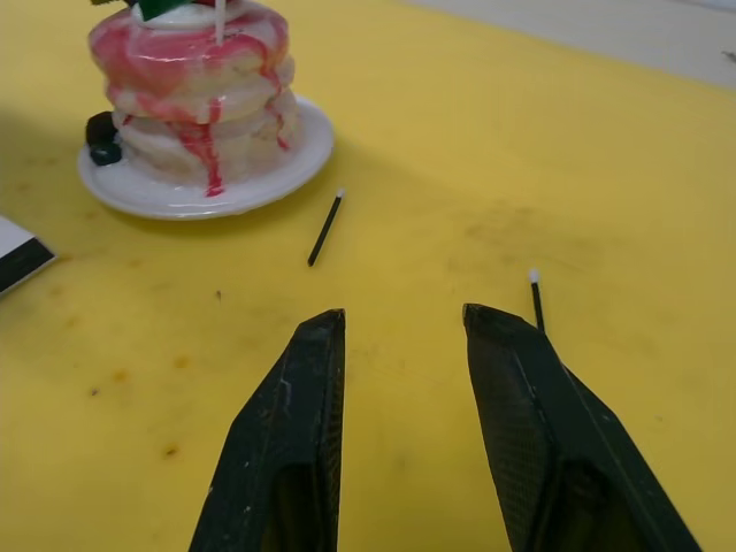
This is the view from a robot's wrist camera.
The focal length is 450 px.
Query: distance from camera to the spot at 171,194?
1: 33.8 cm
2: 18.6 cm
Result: 2
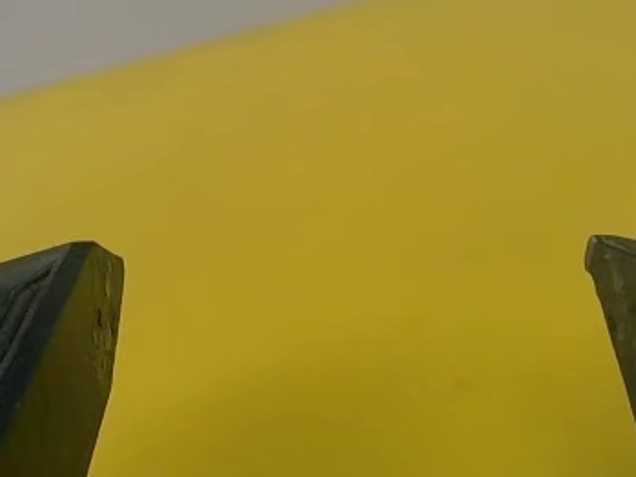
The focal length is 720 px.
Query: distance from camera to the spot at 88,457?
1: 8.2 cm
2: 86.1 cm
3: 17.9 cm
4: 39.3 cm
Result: 1
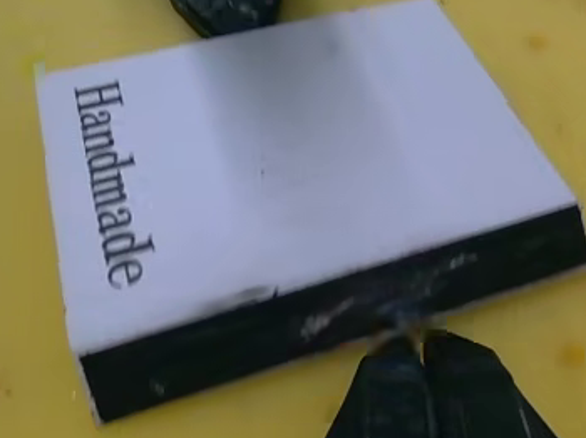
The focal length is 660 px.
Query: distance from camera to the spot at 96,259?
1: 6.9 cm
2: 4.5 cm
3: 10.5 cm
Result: 3
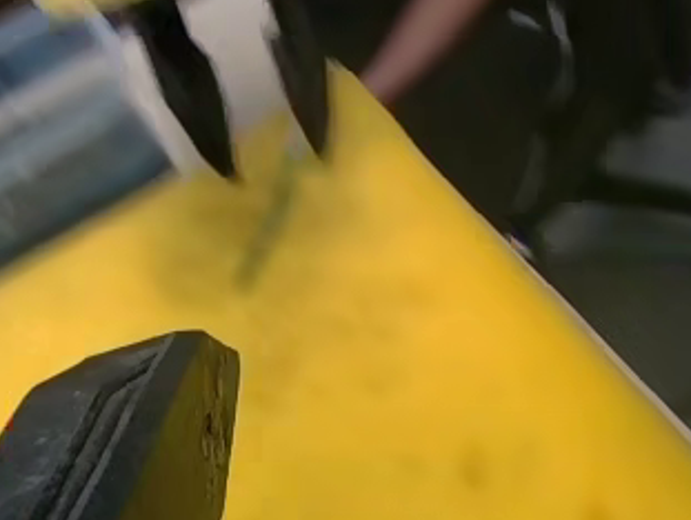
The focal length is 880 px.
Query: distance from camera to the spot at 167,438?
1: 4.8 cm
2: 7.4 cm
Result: 2
